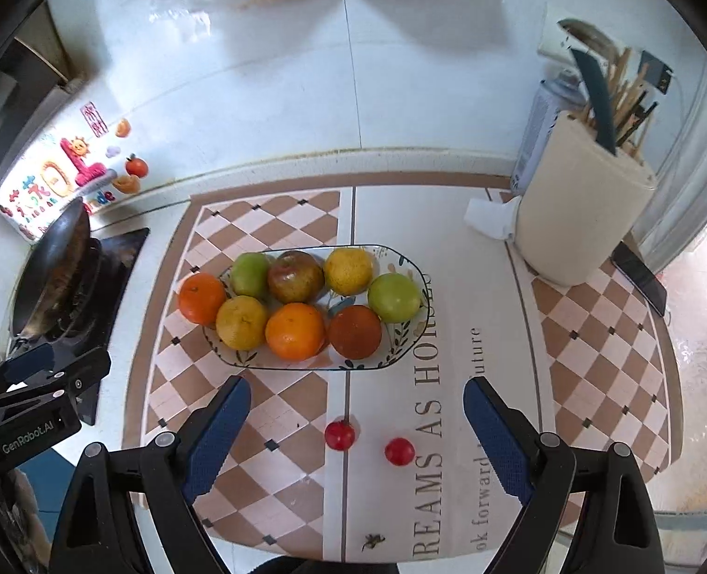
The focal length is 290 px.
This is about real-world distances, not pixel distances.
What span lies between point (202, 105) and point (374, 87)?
0.263 meters

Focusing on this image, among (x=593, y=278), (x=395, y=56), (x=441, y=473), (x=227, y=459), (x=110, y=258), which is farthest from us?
(x=110, y=258)

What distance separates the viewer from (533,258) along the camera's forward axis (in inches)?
13.20

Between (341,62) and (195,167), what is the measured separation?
32.2cm

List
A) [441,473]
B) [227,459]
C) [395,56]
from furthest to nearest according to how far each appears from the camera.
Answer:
[395,56] > [227,459] > [441,473]

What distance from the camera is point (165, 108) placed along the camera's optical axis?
325 mm

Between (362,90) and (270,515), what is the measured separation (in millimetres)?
551

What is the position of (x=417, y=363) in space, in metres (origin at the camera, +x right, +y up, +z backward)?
(0.071, -0.085, -0.306)

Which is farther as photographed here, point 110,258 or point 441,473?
point 110,258

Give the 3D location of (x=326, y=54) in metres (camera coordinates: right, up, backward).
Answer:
(-0.036, 0.311, -0.290)

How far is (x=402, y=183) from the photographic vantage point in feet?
1.475

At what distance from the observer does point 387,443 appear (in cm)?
26.6

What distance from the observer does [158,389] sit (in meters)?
0.313

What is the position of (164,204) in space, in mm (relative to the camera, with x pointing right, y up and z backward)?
(-401, 181, -500)

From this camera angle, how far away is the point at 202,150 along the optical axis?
418 mm

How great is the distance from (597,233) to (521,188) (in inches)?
7.05

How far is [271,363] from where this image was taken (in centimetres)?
31.6

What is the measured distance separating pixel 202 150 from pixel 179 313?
0.284m

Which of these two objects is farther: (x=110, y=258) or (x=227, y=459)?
(x=110, y=258)

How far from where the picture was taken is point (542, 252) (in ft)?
1.040

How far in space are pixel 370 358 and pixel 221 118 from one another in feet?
1.376

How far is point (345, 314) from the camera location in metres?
0.282
